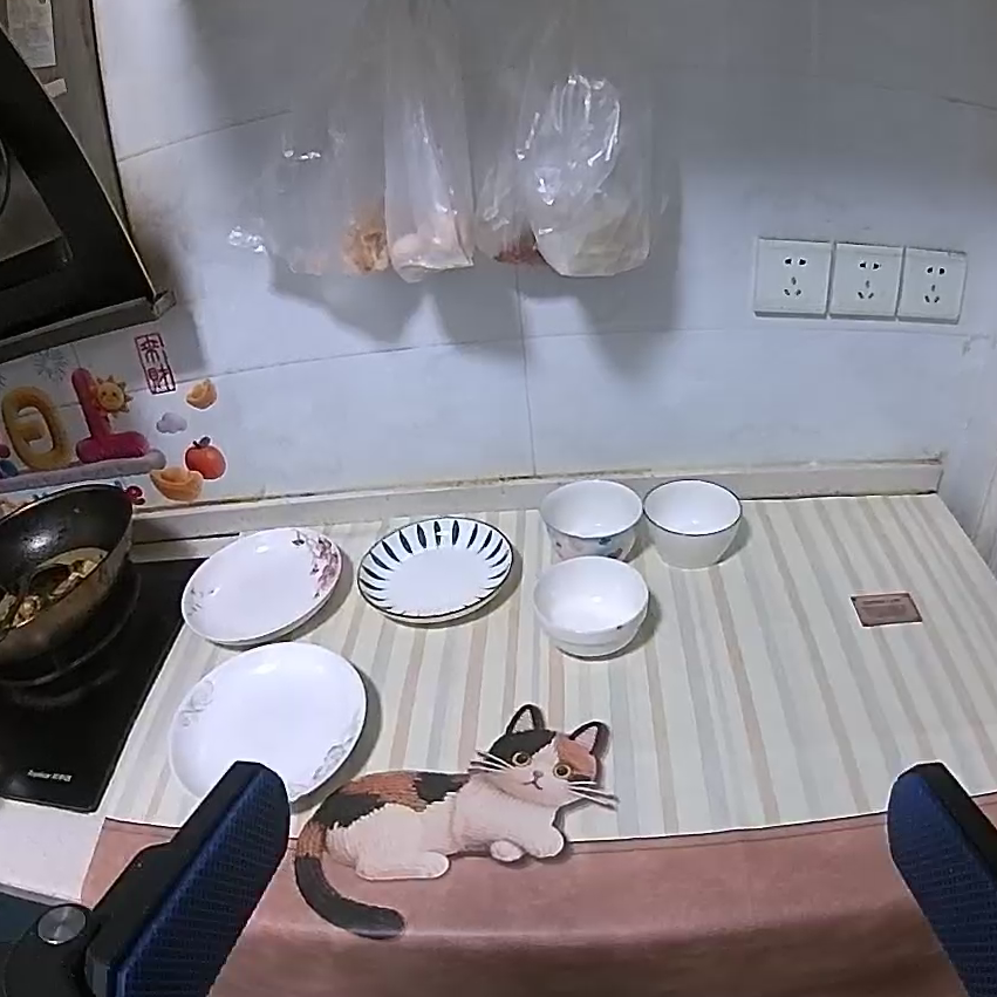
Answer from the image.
To approach the flowered plate seen at (x=263, y=584), should a gripper at the image's centre head left or right in the picture? left
If the flowered plate seen at (x=263, y=584) were pushed to the left in the image, would it end up nearer the photo's centre? no
